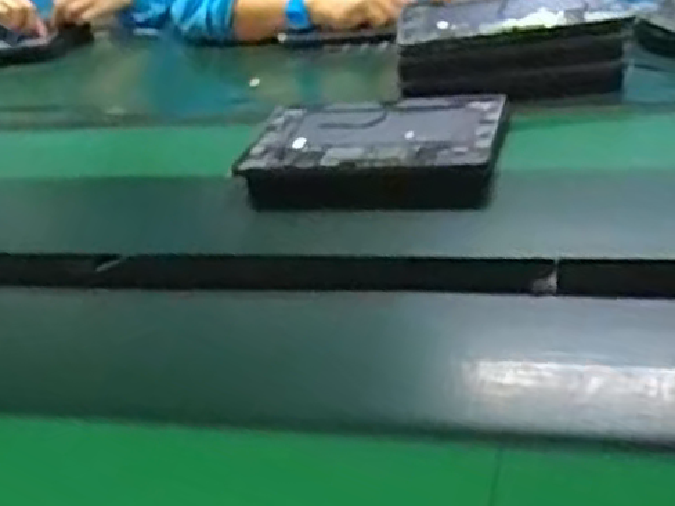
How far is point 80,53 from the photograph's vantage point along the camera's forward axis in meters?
1.497

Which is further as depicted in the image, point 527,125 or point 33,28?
point 33,28

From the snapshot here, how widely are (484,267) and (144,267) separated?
1.010 feet

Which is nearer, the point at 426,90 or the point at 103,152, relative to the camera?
the point at 426,90

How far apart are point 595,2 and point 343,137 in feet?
1.109

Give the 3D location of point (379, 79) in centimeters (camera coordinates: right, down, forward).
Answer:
(5.7, -23.3, 125.8)

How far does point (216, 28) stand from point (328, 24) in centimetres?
17.5

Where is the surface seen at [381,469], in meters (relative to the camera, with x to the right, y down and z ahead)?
(0.029, 0.144, 0.624)

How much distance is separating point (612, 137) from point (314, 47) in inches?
18.54

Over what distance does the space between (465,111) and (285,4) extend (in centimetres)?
44.0

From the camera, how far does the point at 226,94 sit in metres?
1.359

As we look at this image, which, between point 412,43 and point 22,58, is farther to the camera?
point 22,58

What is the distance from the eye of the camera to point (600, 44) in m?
0.985

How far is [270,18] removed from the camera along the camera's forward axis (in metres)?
1.309

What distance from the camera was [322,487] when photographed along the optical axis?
2.145 ft

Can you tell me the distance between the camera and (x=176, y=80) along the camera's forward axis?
56.88 inches

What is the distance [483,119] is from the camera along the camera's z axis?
3.062ft

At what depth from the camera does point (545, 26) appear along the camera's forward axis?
0.998 metres

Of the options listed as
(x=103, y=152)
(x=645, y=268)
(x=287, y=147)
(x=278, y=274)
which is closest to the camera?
(x=645, y=268)

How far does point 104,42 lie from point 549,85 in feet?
2.647

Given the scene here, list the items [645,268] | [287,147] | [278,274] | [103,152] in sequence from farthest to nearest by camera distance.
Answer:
[103,152] → [287,147] → [278,274] → [645,268]

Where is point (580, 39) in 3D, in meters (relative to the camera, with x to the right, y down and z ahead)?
(0.256, -0.225, 0.978)

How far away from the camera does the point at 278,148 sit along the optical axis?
3.148 feet
